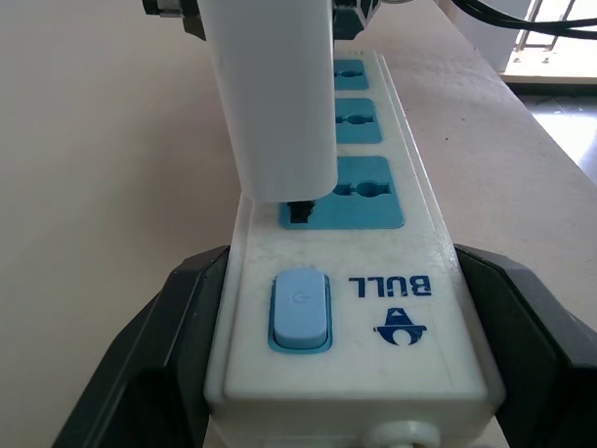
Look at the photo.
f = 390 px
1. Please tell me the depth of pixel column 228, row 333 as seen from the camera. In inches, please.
The depth is 3.0 inches.
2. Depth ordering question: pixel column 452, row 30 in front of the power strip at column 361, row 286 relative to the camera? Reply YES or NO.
NO
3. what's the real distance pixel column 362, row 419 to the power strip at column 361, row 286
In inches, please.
About 1.0 inches.
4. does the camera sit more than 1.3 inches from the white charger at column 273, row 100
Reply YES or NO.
YES
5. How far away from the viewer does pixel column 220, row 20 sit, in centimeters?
6.3 centimeters or so.
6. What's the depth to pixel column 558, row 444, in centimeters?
Roughly 6.1 centimeters.
